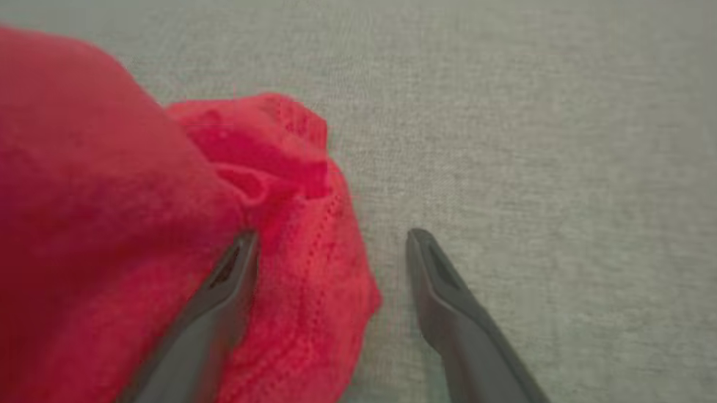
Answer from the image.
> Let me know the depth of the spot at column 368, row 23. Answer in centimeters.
17.6
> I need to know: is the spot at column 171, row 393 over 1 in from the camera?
Yep.
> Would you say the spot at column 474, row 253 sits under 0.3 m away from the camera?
Yep.
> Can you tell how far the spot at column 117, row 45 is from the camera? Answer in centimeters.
17.1
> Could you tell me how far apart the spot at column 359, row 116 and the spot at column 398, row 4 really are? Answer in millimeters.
86
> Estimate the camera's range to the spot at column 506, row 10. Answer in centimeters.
18.2
